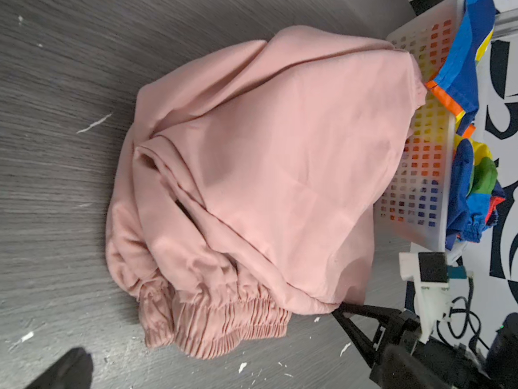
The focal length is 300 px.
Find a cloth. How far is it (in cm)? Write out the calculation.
Position in the image: (263, 145)
Edges: (205, 357), (301, 26)
Span in the image = sqrt((301 - 205)**2 + (357 - 26)**2) = 345 px
Actual span ~ 23.9 cm
Depth = focal length * actual span / span in the image = 300 * 23.9 / 345 = 20.8 cm
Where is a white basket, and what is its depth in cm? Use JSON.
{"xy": [412, 204], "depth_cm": 41.9}
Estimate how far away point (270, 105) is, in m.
0.21
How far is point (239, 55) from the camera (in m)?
0.20
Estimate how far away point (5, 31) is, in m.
0.14
